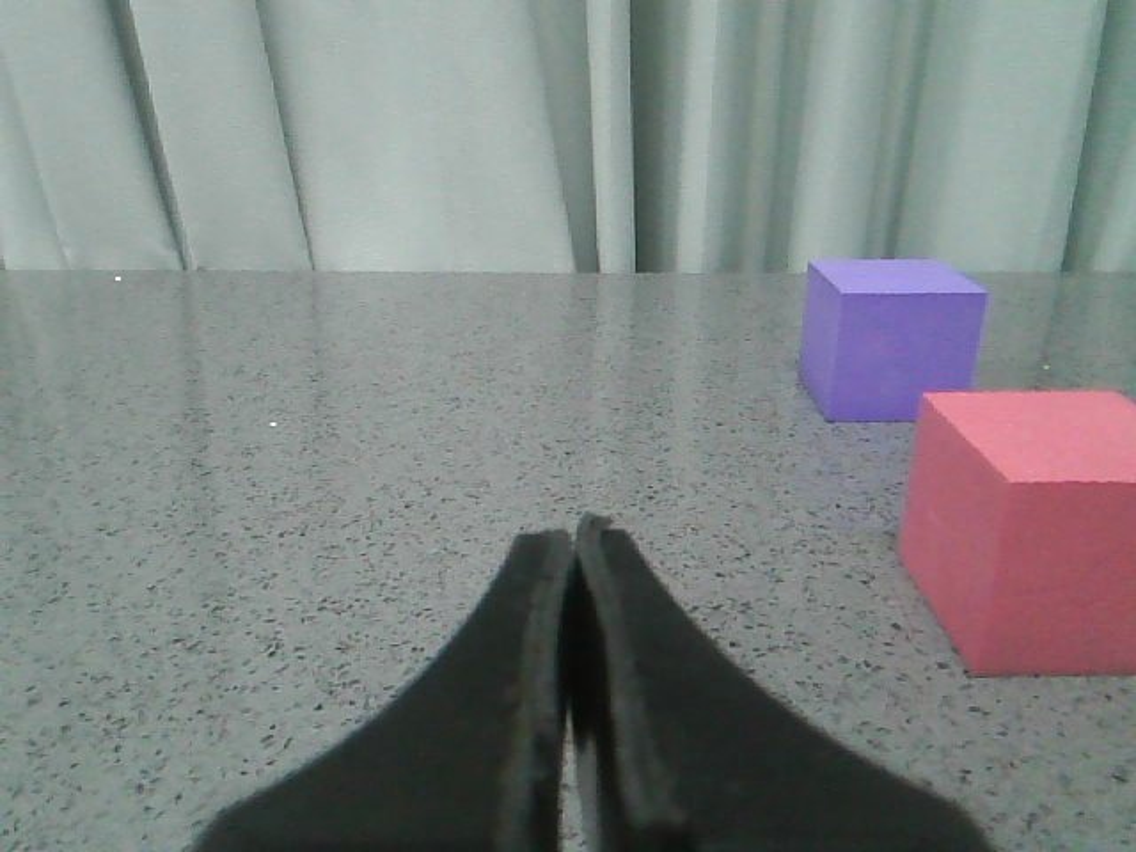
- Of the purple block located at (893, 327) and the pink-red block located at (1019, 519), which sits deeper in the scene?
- The purple block.
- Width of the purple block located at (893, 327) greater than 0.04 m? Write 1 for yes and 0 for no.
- 1
